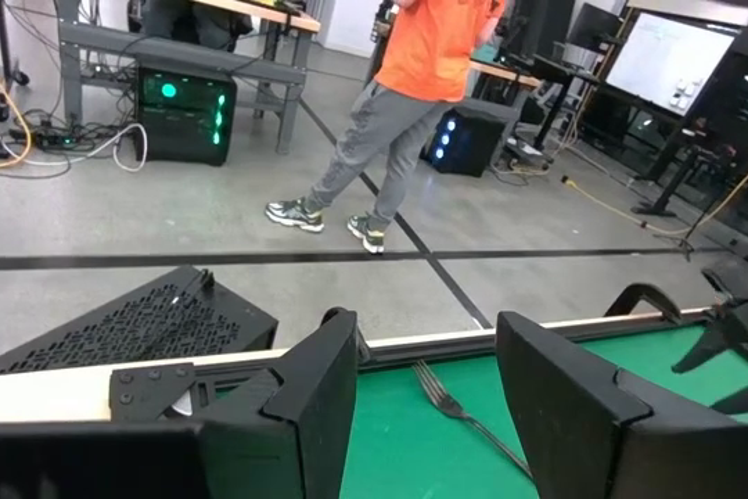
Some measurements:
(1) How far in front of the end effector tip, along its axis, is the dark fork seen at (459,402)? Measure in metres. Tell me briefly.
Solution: About 0.286 m, forward only.
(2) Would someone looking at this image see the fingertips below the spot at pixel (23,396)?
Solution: No.
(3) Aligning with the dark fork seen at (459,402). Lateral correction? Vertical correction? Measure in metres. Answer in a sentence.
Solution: I'd say 0.063 m right and 0.246 m down.
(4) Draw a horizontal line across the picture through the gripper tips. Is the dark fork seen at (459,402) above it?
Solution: No.
